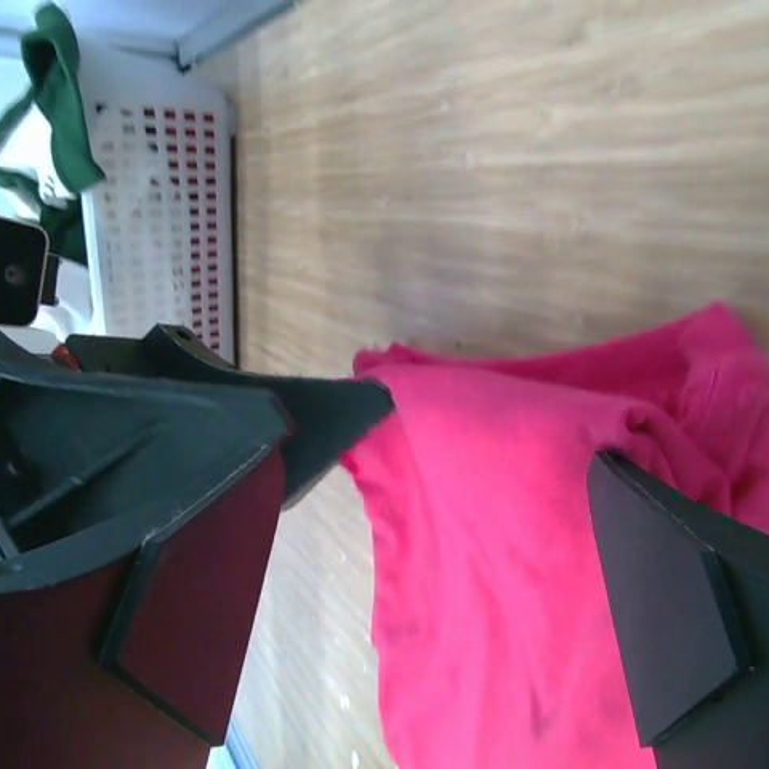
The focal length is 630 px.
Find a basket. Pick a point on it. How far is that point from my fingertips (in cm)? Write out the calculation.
Where the fingertips would meet: pixel (431, 459), depth ≈ 14.9 cm
Basket: pixel (157, 217), depth ≈ 41.6 cm
Ahead = object depth − fingertip depth = 41.6 − 14.9 = 26.7 cm
Right of the fingertips ≈ -18.7 cm
Down from the fingertips ≈ -12.9 cm
Distance = √(ahead² + right² + down²) = √(26.7² + (-18.7)² + (-12.9)²) = 35.1 cm
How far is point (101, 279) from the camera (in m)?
0.40
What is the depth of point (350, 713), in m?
0.42
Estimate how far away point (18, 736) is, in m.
0.06
